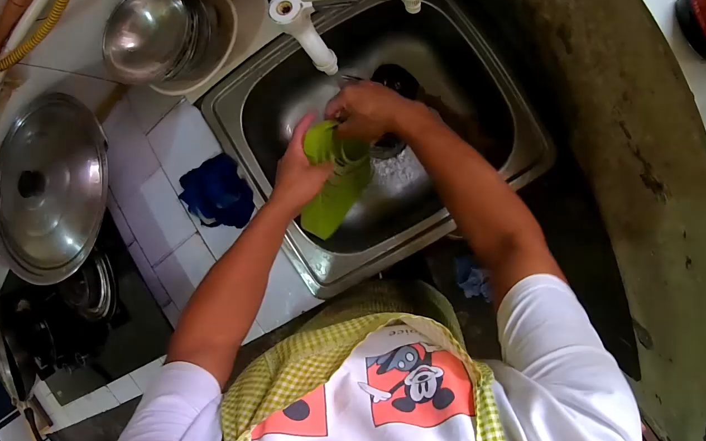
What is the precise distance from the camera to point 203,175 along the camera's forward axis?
0.560 m

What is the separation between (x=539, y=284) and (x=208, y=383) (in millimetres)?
299

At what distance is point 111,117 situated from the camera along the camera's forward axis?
58.9 centimetres

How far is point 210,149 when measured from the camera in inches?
22.01

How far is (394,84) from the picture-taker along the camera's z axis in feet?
1.887

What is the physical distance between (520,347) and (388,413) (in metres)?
0.111

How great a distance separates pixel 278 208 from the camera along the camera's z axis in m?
0.416

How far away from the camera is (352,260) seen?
0.565 meters

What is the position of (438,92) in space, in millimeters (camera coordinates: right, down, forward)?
(173, -256, 641)

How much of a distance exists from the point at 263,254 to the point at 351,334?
0.567ft

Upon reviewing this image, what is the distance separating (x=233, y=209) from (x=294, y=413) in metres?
0.402

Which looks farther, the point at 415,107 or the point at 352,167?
the point at 352,167

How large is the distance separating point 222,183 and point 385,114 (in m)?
0.315

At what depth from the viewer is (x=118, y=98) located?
0.570 metres

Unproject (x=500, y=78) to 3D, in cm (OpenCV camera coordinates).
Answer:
(24.1, -23.4, 49.0)

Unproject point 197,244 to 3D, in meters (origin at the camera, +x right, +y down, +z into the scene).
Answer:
(-0.293, 0.044, 0.603)

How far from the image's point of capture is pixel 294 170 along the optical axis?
1.420 ft

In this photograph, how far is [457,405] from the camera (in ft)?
0.642

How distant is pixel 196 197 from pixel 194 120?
14.6 cm
